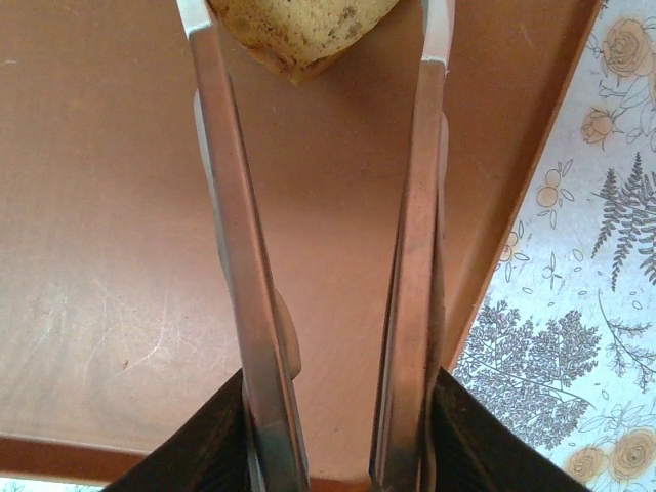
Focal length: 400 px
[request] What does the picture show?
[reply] A two-fingered gripper points at a yellowish-brown, bread-like item on a brown tray or board, with a floral-patterned cloth beside it.
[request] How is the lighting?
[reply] Bright enough, with some glare
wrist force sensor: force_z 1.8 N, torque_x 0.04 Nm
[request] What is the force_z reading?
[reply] 1.8 N
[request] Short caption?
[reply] Gripper over a brown tray
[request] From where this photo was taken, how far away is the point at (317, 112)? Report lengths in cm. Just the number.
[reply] 16.5
